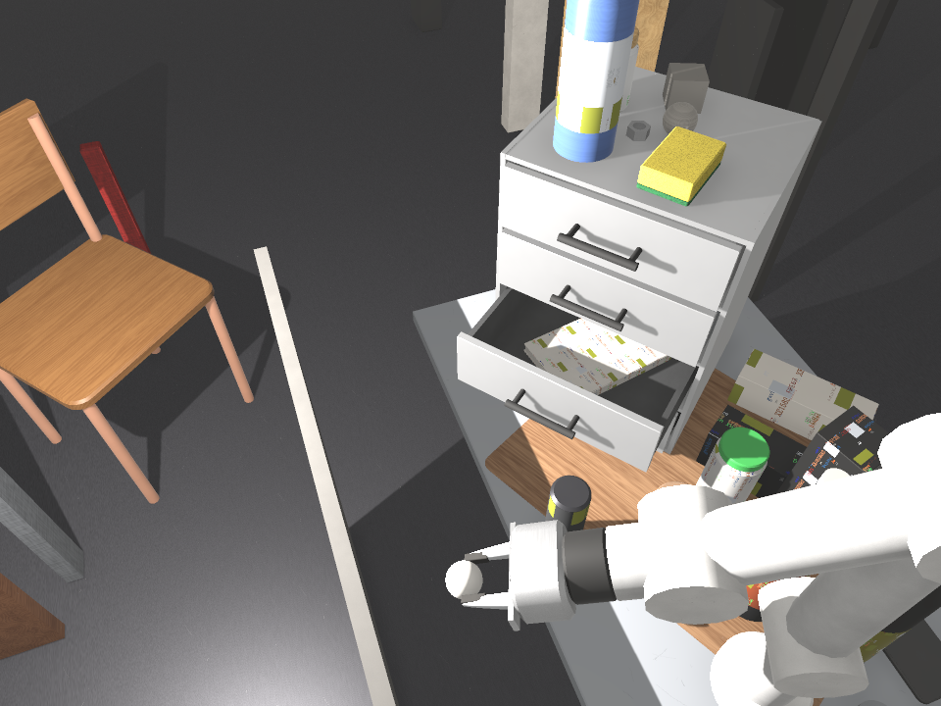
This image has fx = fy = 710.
Of the jar near (736, 464) and the spot at pixel (584, 322), the shallower in depth is the jar near (736, 464).
Along the camera's viewing axis, the box near (793, 395) is 109.1 cm out.
The camera is separated from the sponge near (680, 166) by 81.1 cm.
As the crow flies, the spot at pixel (584, 322) to the box near (793, 395) is 33.9 cm.
The block near (685, 84) is at a depth of 90.8 cm.
From where the picture was taken, the spot at pixel (151, 249) is about 253.1 cm away.
